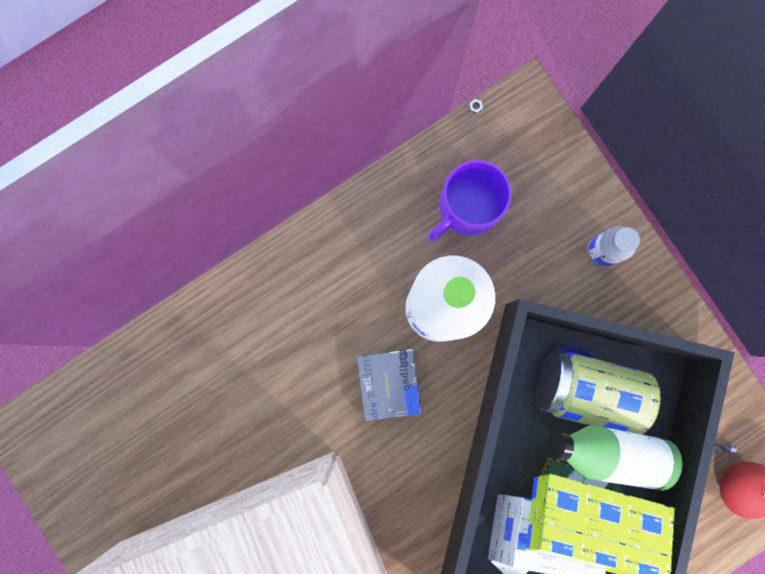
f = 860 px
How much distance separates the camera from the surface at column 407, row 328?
The surface at column 407, row 328 sits about 113.0 cm away.

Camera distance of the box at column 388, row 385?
The camera is 109.5 cm from the box at column 388, row 385.

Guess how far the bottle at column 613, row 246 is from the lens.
The bottle at column 613, row 246 sits about 103.6 cm away.

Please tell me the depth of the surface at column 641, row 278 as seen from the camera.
Its depth is about 113.5 cm.

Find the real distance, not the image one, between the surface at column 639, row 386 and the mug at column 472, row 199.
Roughly 32.1 cm.

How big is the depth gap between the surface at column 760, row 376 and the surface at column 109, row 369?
I'd say 91.9 cm.

